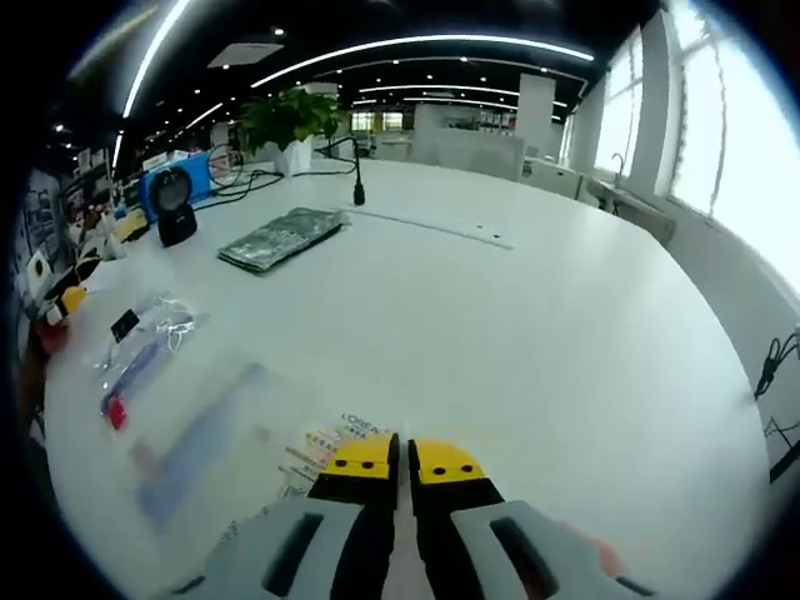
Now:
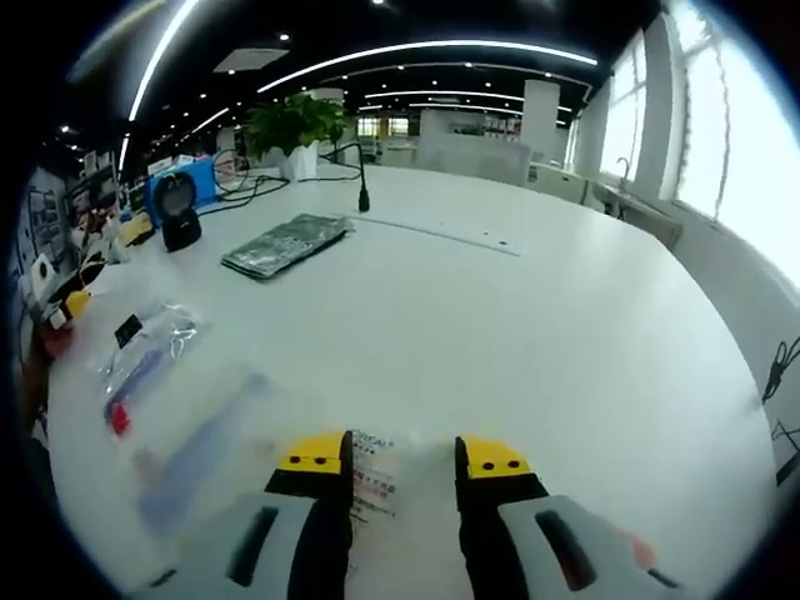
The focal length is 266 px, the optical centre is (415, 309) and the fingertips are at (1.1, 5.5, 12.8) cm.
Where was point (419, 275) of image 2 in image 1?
[415, 267]
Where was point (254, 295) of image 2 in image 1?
[250, 288]
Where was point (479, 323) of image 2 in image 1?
[474, 313]
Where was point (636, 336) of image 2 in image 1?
[630, 329]
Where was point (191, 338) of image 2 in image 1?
[189, 331]
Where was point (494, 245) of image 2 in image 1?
[487, 238]
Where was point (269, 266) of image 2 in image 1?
[265, 260]
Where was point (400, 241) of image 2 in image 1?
[395, 234]
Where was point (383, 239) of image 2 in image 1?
[378, 232]
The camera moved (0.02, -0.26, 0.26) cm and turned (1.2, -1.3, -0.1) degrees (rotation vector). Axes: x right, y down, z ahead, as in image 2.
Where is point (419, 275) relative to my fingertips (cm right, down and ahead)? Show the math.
Match in image 1: (415, 267)
Lens distortion: small
Without the rotation = (415, 267) rotated by (-1.2, 1.3, 0.1) degrees = (421, 273)
Shift in x = 421 - 419 = 2 px, too small to triangulate
Estimated depth ≈ 25.7 cm
Right of the camera = (x - centre x) · depth / focal length = (419 - 415) · 25.7 / 266 = 0.4 cm
Down from the camera = (y - centre y) · depth / focal length = (275 - 309) · 25.7 / 266 = -3.3 cm
Offset = (right, down, depth) - fingertips = (0.4, -3.3, 25.7) - (1.1, 5.5, 12.8) = (-0.7, -8.8, 12.9) cm
If I closed now, would that point be between the fingertips? no
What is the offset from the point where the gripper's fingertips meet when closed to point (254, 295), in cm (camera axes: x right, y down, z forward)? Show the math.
Match in image 1: (250, 288)
Lens distortion: too large to triangulate
Estimated depth ≈ 22.0 cm
Right of the camera ≈ -15.3 cm
Down from the camera ≈ -1.3 cm
Offset = (right, down, depth) - fingertips = (-15.3, -1.3, 22.0) - (1.1, 5.5, 12.8) = (-16.4, -6.8, 9.2) cm
If I closed now, would that point be between the fingertips? no
